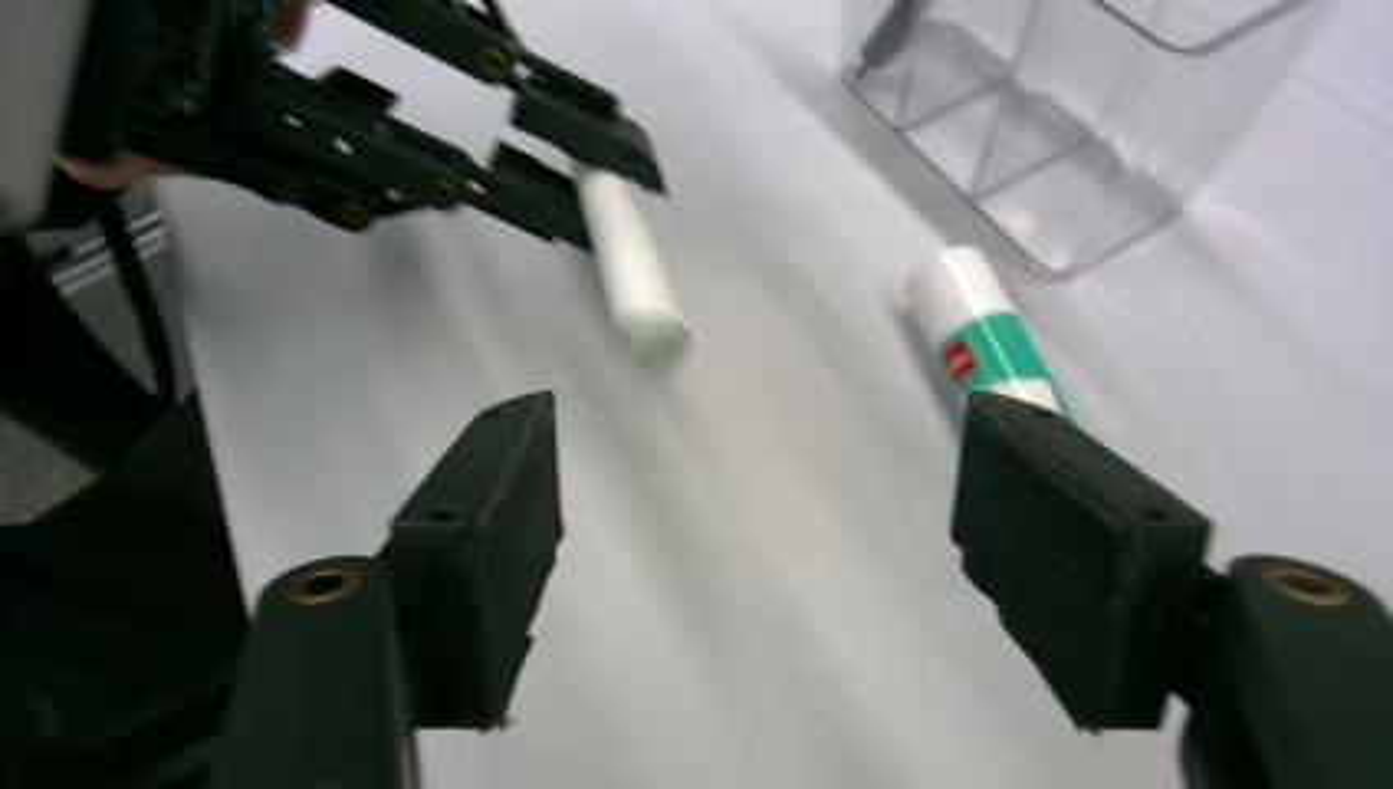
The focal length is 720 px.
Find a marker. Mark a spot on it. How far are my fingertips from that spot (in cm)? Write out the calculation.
Where the fingertips would meet: pixel (751, 435), depth ≈ 11.2 cm
Marker: pixel (652, 323), depth ≈ 15.4 cm
Forward = object depth - fingertip depth = 15.4 - 11.2 = 4.2 cm
Right of the fingertips ≈ -1.8 cm
Down from the fingertips ≈ -2.2 cm
Straight-line distance = √(forward² + right² + down²) = √(4.2² + (-1.8)² + (-2.2)²) = 5.1 cm
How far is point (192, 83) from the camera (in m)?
0.151
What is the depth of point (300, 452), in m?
0.233
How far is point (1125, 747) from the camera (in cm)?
17.2
